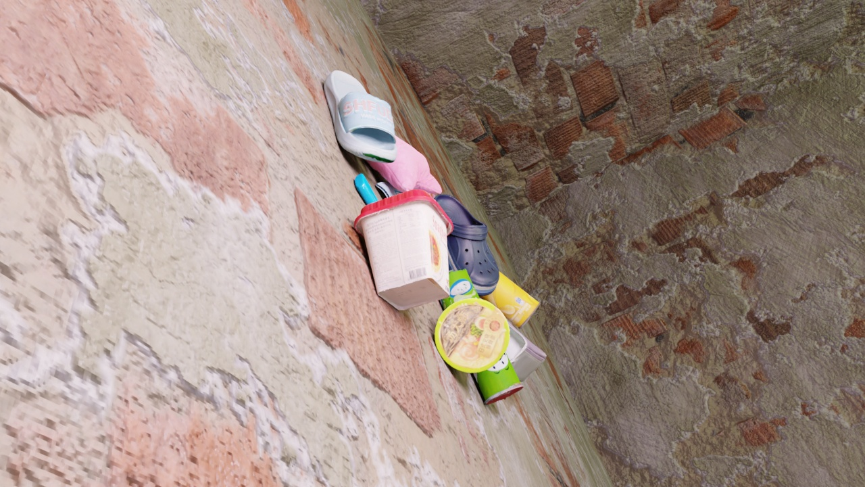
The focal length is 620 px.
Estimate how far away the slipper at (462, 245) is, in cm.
122.9
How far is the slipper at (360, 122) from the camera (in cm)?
103.6
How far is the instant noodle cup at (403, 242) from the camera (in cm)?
81.7
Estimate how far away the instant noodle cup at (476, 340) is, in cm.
98.1
